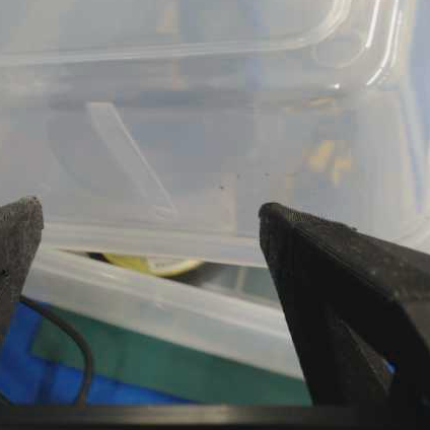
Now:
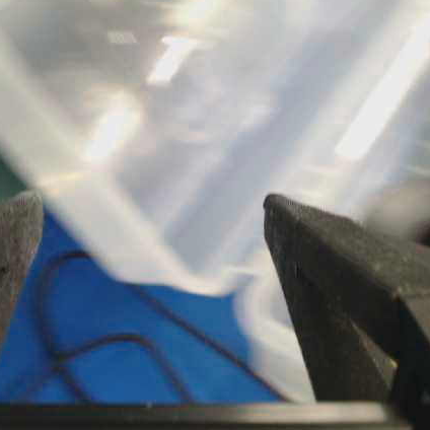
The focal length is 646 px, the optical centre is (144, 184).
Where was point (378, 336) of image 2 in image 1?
on the gripper
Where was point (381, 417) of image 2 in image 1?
on the gripper
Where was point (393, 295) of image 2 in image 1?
on the gripper
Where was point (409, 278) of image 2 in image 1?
on the gripper
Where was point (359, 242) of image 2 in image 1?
on the gripper
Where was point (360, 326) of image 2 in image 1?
on the gripper
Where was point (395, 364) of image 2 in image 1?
on the gripper
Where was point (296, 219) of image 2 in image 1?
on the gripper
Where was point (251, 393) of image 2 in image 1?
out of view
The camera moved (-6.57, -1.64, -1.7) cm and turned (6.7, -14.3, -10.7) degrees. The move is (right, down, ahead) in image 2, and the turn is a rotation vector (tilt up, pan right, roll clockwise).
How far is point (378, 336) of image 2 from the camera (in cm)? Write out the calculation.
In image 1: it moves with the camera, so can't triangulate
Depth ≈ 9.8 cm
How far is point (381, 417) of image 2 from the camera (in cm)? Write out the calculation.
In image 1: it moves with the camera, so can't triangulate
Depth ≈ 9.6 cm
